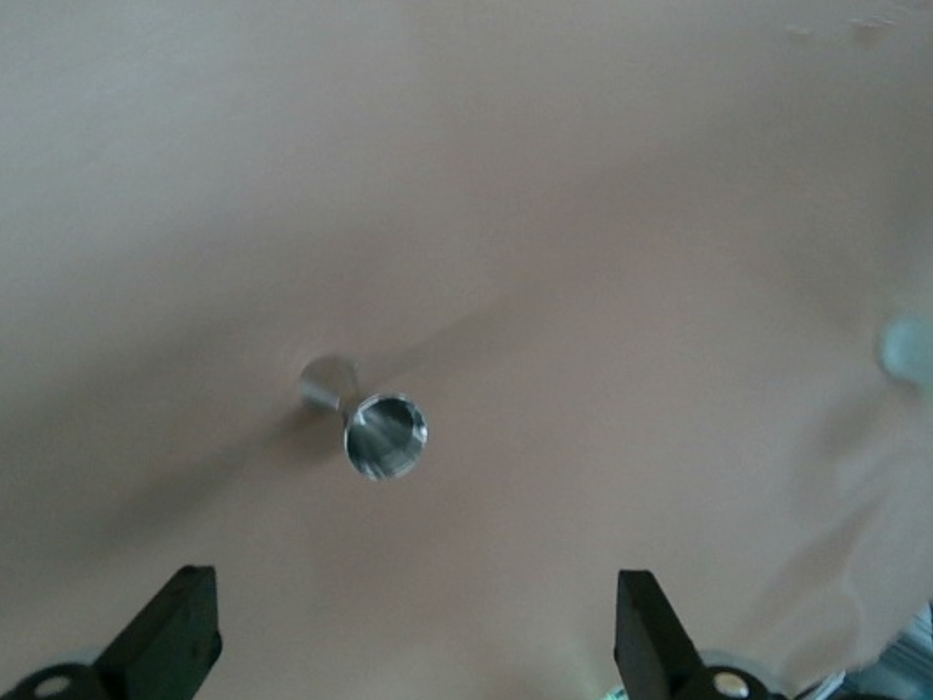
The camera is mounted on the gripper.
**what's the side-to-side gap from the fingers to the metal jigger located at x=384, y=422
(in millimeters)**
34 mm left

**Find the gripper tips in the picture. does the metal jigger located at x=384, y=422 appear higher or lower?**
higher

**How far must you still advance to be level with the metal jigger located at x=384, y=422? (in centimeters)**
21.8 cm

